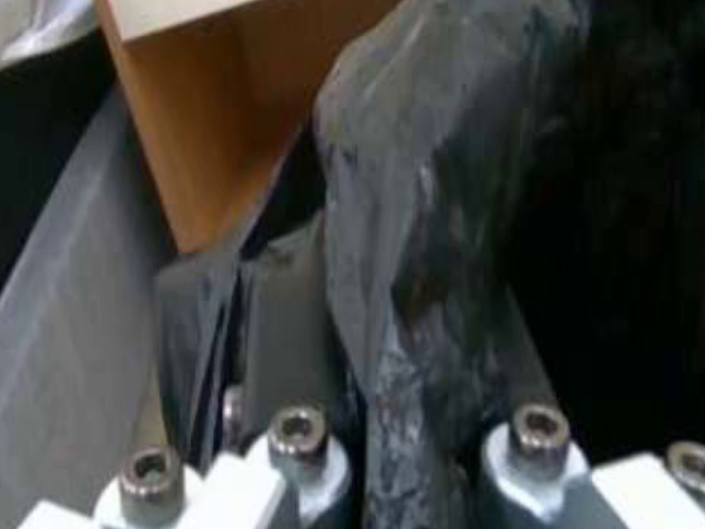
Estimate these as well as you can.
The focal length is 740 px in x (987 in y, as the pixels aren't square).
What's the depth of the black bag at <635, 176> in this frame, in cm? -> 17.4 centimeters
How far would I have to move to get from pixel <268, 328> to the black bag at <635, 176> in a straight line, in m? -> 0.099 meters
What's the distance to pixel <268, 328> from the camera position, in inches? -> 4.6 inches
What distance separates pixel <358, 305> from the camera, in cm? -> 10.8 centimeters
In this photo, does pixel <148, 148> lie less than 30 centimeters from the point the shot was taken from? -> no
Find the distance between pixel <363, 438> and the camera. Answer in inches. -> 4.1 inches
